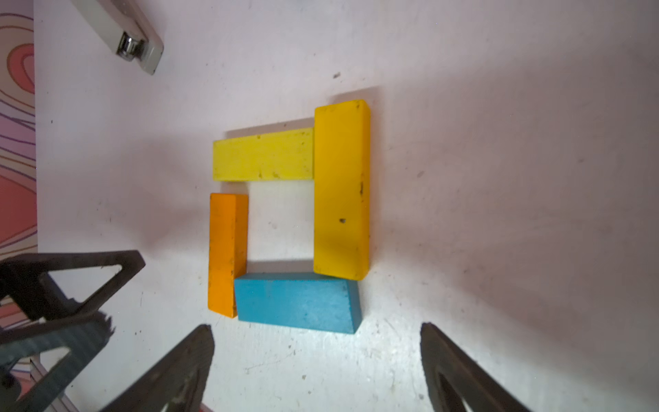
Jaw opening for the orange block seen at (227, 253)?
3.0 cm
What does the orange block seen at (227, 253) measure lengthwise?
8.8 cm
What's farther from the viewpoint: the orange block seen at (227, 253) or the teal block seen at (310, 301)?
the orange block
